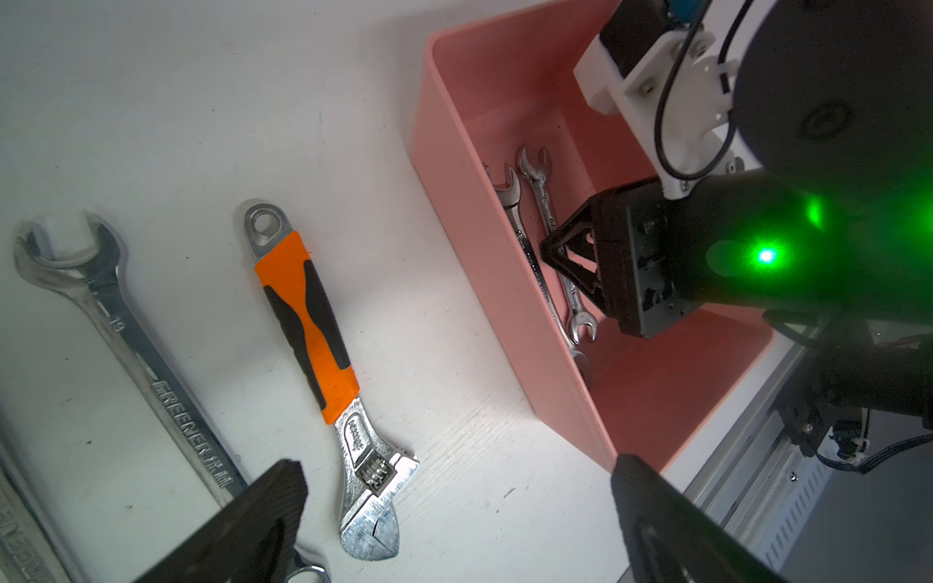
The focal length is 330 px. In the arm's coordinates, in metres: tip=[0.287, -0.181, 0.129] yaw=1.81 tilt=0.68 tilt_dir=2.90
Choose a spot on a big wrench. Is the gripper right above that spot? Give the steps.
Big wrench: pixel (380, 468)
Spot straight below the gripper: (394, 396)
Error right in the image ~ -0.009 m
Error up in the image ~ -0.036 m
Image right, in the arm's axes = (cos(yaw), sin(yaw)) = (cos(1.81), sin(1.81)) = (-0.237, 0.972)
Image up, in the arm's axes = (-sin(yaw), cos(yaw)) = (-0.972, -0.237)
Move = error right * image right + error up * image up = -0.009 * (-0.237, 0.972) + (-0.036) * (-0.972, -0.237) = (0.037, 0.000) m
Goal = tip + move = (0.287, -0.181) + (0.037, 0.000) = (0.324, -0.181) m
Length of the move = sqrt(0.037**2 + 0.000**2) = 0.037 m
Lined up (within 0.02 m)? 0.037 >= 0.02, so no
